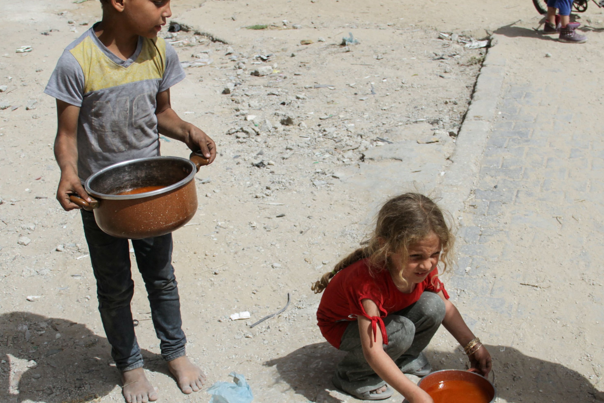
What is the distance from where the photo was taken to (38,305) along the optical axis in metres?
3.49

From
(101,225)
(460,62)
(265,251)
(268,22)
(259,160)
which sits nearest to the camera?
(101,225)

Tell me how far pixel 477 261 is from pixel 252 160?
6.53ft

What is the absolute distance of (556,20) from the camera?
7.35m

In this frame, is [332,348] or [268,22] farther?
[268,22]

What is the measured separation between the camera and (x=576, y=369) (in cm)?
287

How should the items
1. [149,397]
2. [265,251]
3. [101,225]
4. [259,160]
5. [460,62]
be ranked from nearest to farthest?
[101,225] < [149,397] < [265,251] < [259,160] < [460,62]

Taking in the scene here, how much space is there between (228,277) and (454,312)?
144 cm

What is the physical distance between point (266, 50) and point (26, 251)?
403 centimetres

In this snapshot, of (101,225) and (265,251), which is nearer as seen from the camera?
(101,225)

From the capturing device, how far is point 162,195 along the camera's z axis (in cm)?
227

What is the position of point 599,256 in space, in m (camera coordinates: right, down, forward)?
(1.65, 0.30, 3.64)

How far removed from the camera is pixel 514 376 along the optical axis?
284cm

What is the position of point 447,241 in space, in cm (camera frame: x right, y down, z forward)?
(52, 14, 236)

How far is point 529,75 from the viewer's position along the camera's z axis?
6239 mm

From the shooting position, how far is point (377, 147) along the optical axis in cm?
496

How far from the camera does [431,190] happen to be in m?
4.26

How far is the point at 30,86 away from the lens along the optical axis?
6.56 m

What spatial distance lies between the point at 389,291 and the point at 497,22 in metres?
6.38

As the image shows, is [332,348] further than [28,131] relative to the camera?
No

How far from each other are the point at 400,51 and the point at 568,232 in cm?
371

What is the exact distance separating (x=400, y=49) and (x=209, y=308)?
4569 millimetres

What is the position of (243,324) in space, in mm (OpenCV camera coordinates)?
(-292, 614, 3317)
